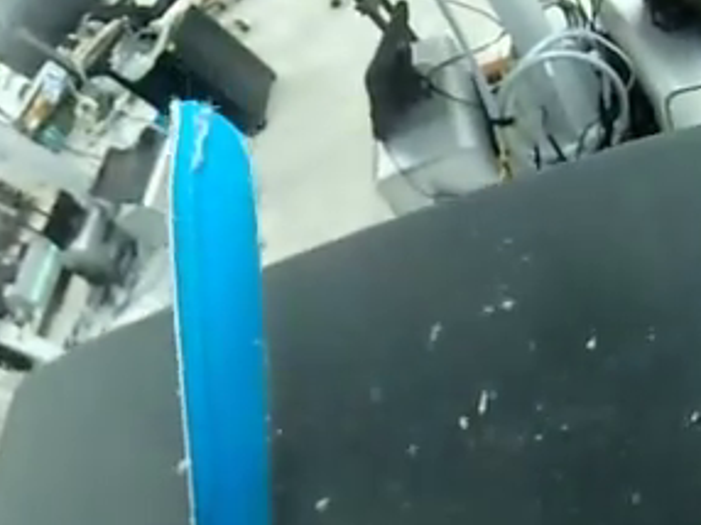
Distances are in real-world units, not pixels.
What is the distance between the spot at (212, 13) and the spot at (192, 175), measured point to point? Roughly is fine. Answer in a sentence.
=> The direct distance between the spot at (212, 13) and the spot at (192, 175) works out to 444 cm.
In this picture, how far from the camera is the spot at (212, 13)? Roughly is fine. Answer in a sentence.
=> The range from the camera to the spot at (212, 13) is 385 cm.
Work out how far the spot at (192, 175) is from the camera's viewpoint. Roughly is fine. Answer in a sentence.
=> The estimated depth of the spot at (192, 175) from the camera is 7 cm.
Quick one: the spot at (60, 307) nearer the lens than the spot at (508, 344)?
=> No
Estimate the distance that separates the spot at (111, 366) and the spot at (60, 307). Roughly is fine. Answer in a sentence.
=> Taking depth into account, the spot at (111, 366) and the spot at (60, 307) are 285 cm apart.
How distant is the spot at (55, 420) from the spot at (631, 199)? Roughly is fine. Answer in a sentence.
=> The spot at (631, 199) and the spot at (55, 420) sit about 45 cm from each other.
